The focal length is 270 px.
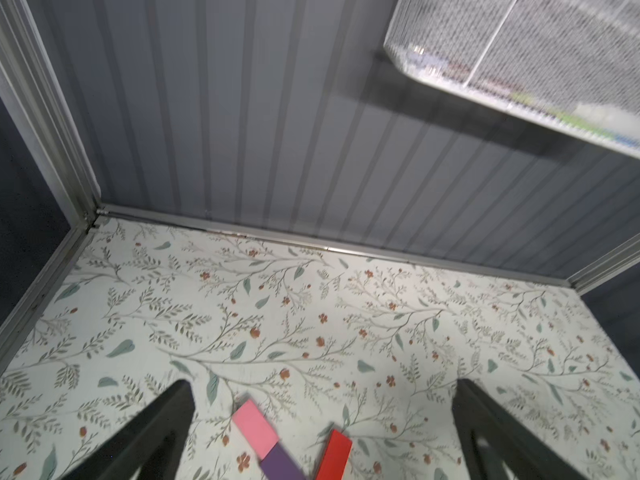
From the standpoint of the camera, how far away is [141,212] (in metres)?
0.510

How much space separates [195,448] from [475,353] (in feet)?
1.579

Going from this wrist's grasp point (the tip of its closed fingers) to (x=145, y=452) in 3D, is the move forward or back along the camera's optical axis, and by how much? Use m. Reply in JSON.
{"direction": "back", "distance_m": 0.025}

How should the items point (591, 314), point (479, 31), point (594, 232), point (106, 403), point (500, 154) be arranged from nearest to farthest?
1. point (479, 31)
2. point (106, 403)
3. point (500, 154)
4. point (594, 232)
5. point (591, 314)

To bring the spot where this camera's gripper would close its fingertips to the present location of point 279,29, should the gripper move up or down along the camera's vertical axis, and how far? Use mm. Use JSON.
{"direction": "up", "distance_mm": 295}

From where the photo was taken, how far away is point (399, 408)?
408mm

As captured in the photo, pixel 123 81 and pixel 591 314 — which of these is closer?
pixel 123 81

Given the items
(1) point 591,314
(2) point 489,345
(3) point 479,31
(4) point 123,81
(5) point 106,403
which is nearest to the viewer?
(3) point 479,31

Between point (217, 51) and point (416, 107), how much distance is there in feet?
0.949

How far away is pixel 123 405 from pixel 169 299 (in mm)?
137

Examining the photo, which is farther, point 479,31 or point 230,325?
point 230,325

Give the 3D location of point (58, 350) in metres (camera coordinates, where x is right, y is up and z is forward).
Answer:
(-0.329, -0.130, 0.338)

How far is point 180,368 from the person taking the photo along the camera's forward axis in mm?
362

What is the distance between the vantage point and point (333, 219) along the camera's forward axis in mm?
574

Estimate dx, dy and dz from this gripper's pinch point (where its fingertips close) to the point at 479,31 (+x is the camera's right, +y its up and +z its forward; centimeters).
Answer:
(14.7, 23.0, 15.1)

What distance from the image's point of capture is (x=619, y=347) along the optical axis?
659 millimetres

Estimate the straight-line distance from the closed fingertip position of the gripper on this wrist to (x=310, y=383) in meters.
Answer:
0.334

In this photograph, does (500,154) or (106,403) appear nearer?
(106,403)

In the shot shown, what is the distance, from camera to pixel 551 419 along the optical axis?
1.526ft

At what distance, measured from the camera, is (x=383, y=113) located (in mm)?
415

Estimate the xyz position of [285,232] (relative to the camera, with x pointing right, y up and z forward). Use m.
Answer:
(-0.077, 0.016, 0.597)

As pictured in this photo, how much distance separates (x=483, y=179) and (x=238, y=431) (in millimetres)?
559

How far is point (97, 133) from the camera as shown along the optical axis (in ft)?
1.365

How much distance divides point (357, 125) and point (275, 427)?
0.424 m

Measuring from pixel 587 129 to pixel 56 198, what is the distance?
756 mm

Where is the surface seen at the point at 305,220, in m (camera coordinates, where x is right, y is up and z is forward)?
(-0.030, 0.040, 0.571)

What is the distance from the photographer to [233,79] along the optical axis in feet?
1.220
